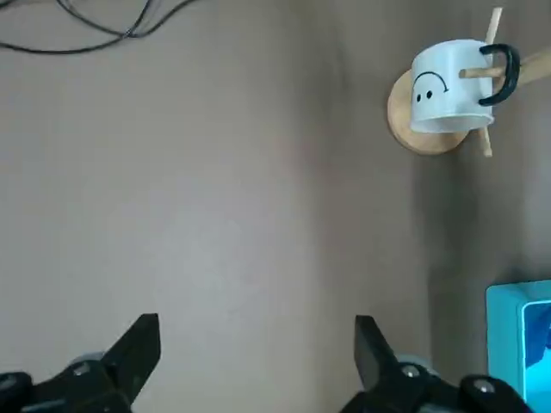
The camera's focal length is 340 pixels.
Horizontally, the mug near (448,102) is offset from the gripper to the right.
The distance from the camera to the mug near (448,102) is thirty-seven centimetres.
